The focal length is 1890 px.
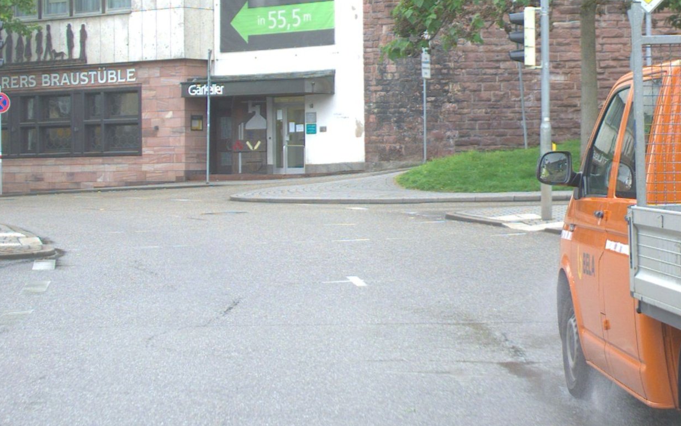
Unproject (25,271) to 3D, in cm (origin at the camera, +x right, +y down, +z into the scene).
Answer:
(-353, 65, 2141)

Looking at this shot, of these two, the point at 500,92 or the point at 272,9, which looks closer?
the point at 500,92

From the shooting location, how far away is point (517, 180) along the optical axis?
128 ft

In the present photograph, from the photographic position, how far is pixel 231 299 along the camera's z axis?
1769 cm

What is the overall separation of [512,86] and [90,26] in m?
15.6

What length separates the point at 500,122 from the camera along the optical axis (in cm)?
5355

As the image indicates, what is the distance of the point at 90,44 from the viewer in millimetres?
61673

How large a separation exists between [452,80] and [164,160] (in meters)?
10.9

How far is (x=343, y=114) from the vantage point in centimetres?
5631

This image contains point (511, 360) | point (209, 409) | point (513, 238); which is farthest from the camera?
point (513, 238)

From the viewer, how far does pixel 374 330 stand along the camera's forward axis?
1507 cm

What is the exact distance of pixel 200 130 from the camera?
5893 centimetres

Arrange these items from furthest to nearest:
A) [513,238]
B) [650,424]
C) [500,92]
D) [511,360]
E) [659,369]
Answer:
[500,92] > [513,238] > [511,360] > [650,424] > [659,369]

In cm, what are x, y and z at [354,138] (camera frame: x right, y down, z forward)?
(43, -219, 5598)

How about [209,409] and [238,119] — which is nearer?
[209,409]

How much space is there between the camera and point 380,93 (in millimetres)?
55276

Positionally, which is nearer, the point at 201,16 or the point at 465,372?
the point at 465,372

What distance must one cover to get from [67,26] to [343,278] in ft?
146

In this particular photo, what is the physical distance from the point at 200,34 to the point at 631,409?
163 ft

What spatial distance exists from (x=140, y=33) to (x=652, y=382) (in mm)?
52342

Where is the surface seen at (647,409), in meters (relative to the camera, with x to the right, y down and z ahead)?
(1.53, 0.98, 9.44)

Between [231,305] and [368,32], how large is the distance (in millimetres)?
38972

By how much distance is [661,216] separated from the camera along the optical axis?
8.44 metres
